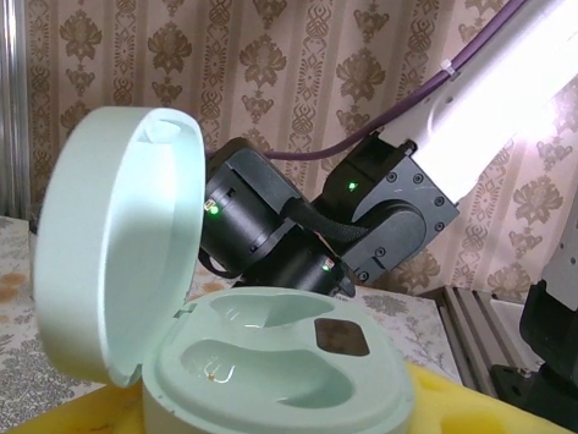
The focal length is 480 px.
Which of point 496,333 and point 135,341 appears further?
point 496,333

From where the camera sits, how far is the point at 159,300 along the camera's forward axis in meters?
0.087

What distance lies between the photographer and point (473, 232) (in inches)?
28.39

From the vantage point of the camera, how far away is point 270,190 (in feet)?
0.945

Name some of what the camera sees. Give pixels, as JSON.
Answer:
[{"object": "open mint charging case", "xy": [279, 396]}, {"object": "lid", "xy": [116, 242]}]

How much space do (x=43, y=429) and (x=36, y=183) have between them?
2.723 feet

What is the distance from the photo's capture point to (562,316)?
39.8cm

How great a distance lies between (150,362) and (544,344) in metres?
0.432

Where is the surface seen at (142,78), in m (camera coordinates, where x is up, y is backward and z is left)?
(0.209, -0.712, 0.223)

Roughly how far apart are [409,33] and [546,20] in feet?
1.278

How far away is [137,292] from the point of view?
0.257 feet

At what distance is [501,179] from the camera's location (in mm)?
692

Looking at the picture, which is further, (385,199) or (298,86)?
(298,86)

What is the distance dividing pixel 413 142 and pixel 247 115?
1.474 feet

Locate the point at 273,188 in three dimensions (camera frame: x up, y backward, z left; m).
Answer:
(0.017, -0.288, 0.010)

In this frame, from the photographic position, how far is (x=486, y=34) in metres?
0.303

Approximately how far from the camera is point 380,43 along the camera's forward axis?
25.86 inches

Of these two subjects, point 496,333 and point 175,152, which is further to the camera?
point 496,333
